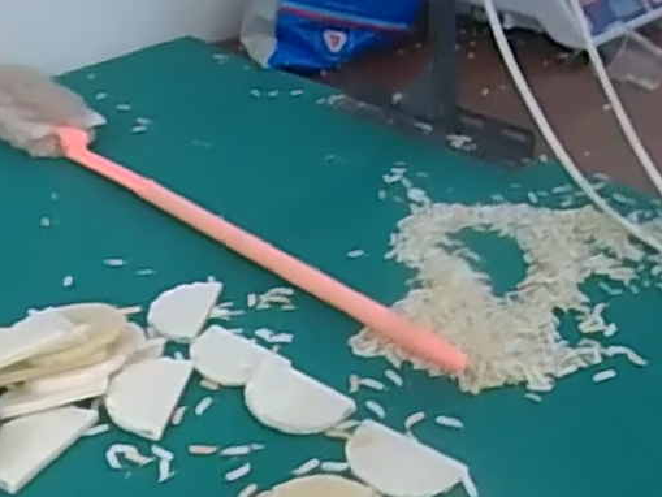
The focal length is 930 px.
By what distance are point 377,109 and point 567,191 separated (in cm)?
25.0

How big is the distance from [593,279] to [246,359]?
0.27 metres

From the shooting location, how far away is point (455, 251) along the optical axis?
727 mm

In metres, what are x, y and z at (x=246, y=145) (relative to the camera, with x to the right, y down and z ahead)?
(-0.083, -0.101, 0.910)

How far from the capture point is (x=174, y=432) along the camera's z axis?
55.0cm

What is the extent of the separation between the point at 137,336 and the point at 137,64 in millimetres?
586

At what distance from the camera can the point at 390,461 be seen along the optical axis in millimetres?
522

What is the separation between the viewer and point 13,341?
563 mm

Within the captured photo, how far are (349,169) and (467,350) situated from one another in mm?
301

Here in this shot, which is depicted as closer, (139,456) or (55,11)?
(139,456)

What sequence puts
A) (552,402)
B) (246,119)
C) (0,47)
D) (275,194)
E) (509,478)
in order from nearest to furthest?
(509,478) → (552,402) → (275,194) → (246,119) → (0,47)

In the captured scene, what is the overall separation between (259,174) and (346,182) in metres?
0.08

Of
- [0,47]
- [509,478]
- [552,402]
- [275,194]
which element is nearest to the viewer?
[509,478]

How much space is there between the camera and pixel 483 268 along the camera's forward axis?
2.305 feet

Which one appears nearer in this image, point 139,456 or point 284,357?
point 139,456

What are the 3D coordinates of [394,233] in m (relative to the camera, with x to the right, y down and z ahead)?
(0.052, -0.012, 0.753)

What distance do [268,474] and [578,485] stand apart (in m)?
0.17

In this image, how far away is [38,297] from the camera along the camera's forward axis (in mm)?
688

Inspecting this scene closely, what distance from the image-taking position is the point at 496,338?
0.62 m

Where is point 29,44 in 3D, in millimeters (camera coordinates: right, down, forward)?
(-366, -247, 1130)

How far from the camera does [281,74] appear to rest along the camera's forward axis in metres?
1.07

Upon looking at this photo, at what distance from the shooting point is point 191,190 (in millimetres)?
829

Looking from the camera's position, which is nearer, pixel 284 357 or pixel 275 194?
pixel 284 357
